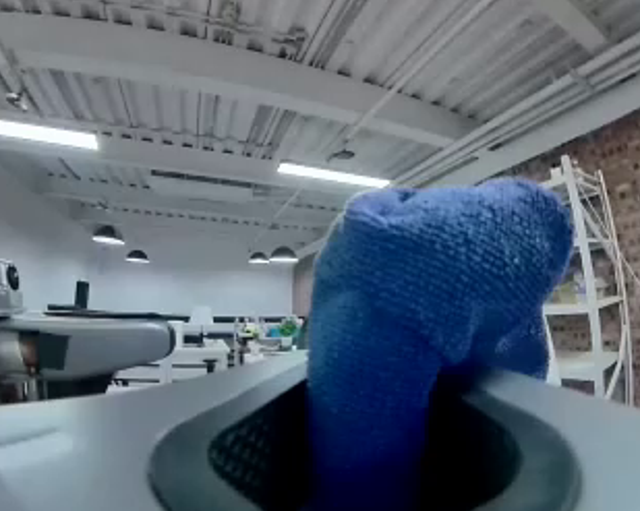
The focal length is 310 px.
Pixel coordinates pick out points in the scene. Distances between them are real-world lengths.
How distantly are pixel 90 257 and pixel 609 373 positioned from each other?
21.649ft

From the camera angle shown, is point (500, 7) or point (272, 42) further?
point (272, 42)

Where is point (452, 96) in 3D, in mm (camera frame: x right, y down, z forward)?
(1195, -1451, 2446)

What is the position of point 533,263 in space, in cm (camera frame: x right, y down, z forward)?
(5.0, 0.4, 6.5)

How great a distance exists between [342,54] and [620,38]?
2220 millimetres

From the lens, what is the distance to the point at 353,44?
1946mm

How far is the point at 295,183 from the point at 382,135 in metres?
1.463

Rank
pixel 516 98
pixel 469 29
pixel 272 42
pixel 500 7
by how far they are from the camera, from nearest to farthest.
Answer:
pixel 500 7 → pixel 469 29 → pixel 272 42 → pixel 516 98

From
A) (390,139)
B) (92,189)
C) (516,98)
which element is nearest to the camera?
(516,98)

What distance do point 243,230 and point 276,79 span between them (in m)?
3.572

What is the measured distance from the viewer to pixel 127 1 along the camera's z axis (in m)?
1.544

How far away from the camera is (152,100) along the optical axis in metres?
2.731

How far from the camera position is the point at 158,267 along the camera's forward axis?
16.720 ft

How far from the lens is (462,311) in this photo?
0.068 m

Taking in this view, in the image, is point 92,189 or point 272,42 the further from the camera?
point 92,189

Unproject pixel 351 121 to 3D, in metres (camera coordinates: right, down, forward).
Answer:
(0.236, -1.103, 2.403)

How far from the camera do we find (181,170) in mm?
3768

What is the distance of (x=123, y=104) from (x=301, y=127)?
74.92 inches

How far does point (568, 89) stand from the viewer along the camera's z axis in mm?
1629

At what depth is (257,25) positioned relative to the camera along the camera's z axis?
1.817 metres

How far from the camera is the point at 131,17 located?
5.495 ft

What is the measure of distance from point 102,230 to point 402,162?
15.751 feet

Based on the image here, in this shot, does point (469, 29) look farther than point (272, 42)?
No
